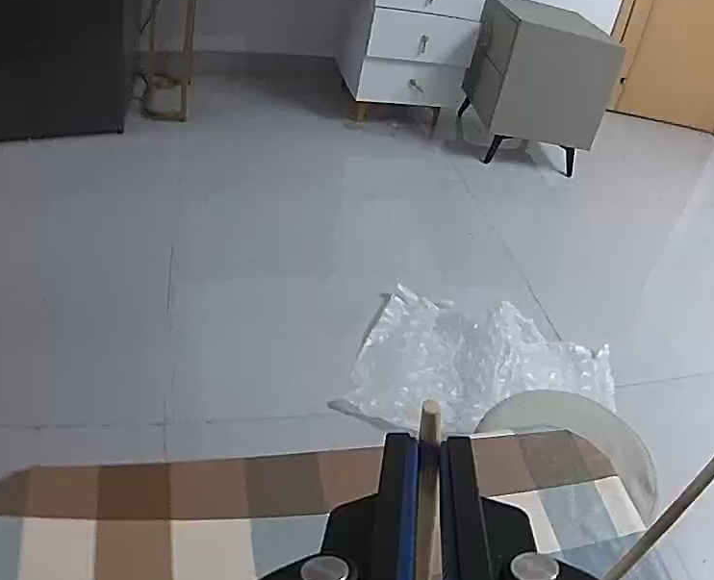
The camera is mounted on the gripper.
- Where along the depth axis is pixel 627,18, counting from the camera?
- 2.210 metres
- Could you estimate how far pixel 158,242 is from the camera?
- 1.265 metres
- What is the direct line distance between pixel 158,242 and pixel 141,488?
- 0.901 metres
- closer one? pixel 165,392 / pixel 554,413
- pixel 554,413
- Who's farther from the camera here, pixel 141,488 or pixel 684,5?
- pixel 684,5
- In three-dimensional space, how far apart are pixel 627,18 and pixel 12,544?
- 2.711 metres
